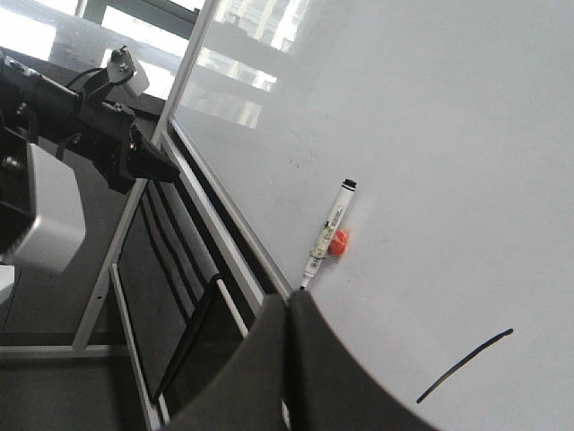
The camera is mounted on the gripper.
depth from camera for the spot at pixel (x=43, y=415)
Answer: 117.6 cm
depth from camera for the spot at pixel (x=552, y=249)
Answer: 31.3 cm
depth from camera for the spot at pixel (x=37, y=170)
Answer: 24.2 cm
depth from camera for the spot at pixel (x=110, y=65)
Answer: 45.0 cm
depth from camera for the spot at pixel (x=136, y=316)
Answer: 94.8 cm
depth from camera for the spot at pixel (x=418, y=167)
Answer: 41.9 cm
